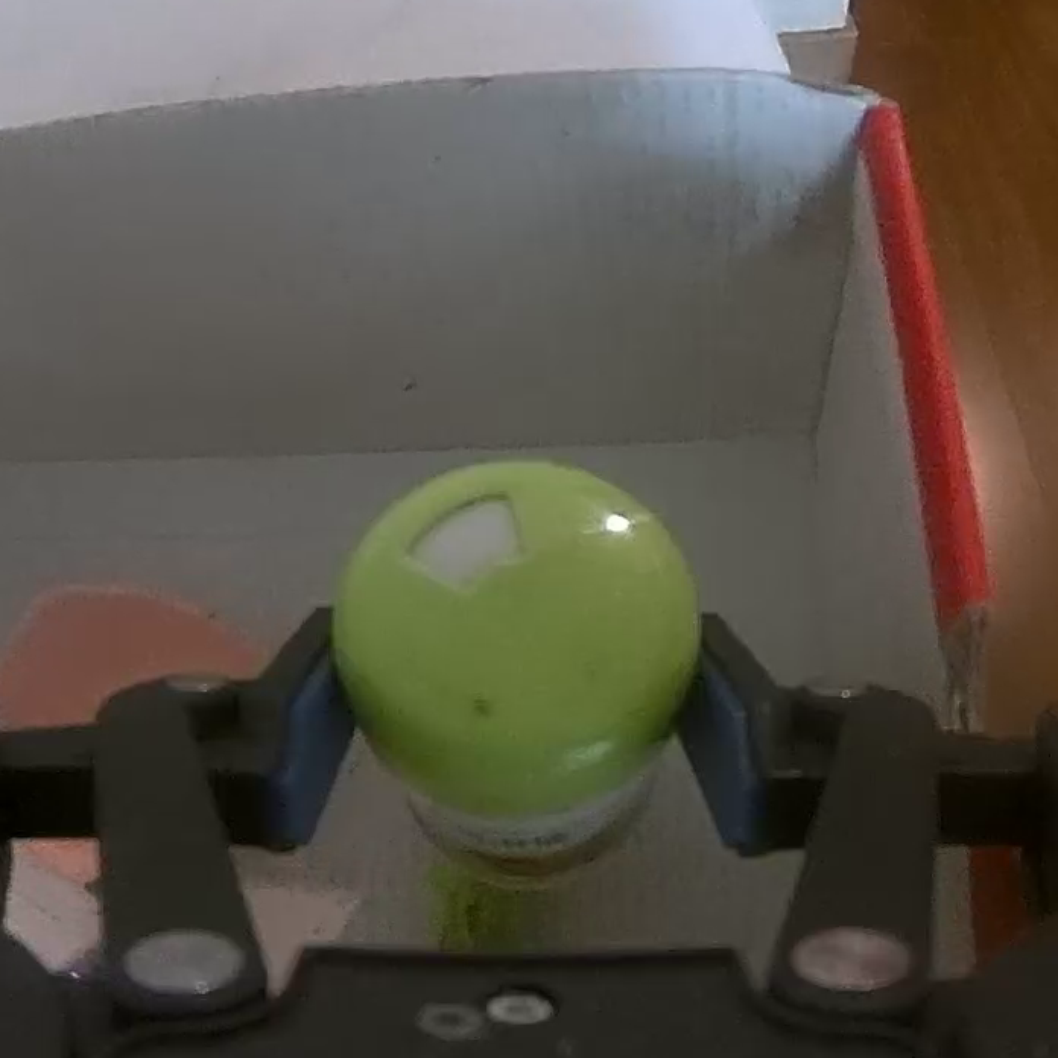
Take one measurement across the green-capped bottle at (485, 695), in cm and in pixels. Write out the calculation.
Real span ≈ 4.0 cm
Edge pixels: (370, 745), (698, 604)
Span in pixels = √((698 - 370)² + (745 - 604)²) = 357 px
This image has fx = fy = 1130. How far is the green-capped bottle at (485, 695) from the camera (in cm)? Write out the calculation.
Distance from the camera = focal length × real span / span in pixels = 1130 × 4.0 / 357 = 12.7 cm
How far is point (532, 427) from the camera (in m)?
0.27
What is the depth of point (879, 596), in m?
0.18
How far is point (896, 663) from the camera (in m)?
0.17
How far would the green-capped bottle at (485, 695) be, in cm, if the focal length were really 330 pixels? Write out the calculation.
Distance from the camera = focal length × real span / span in pixels = 330 × 4.0 / 357 = 3.7 cm
